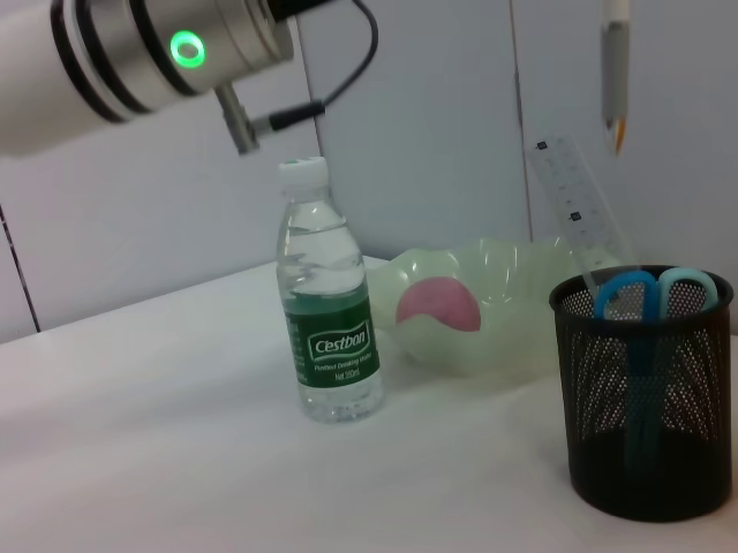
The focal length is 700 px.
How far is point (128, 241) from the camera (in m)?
0.853
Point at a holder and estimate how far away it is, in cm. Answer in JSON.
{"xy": [646, 392], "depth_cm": 31.7}
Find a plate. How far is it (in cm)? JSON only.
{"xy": [507, 270], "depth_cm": 64.9}
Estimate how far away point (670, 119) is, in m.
0.518
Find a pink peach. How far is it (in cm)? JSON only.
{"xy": [438, 305], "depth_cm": 53.6}
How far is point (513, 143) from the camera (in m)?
0.657
